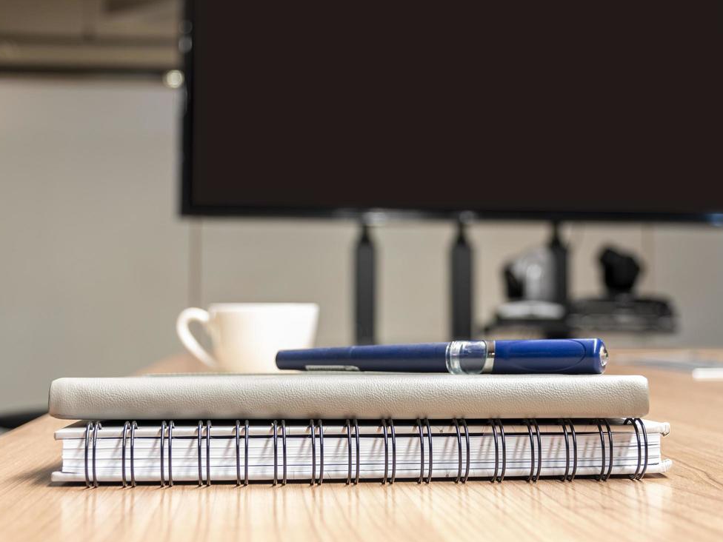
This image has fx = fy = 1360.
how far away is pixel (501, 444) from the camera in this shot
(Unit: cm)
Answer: 54.6
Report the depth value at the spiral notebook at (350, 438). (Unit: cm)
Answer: 53.8
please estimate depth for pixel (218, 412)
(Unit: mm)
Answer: 526
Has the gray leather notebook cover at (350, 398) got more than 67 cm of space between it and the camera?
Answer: No.
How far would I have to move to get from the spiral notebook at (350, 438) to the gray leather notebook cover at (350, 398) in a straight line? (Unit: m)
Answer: 0.023
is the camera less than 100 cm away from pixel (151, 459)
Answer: Yes.
